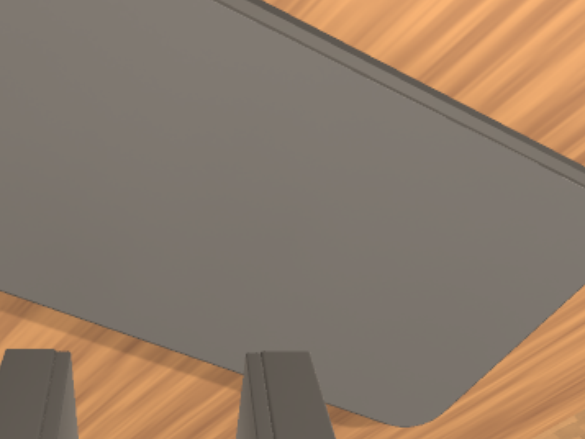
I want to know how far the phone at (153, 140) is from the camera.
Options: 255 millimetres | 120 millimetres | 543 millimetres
120 millimetres
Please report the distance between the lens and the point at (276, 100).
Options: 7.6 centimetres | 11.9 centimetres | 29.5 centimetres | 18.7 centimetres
11.9 centimetres
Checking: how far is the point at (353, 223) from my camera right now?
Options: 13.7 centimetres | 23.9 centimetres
13.7 centimetres
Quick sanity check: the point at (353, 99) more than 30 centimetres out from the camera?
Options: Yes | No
No
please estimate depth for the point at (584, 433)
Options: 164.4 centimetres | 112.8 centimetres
164.4 centimetres
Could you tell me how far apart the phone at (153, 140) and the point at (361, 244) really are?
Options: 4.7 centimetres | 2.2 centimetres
4.7 centimetres
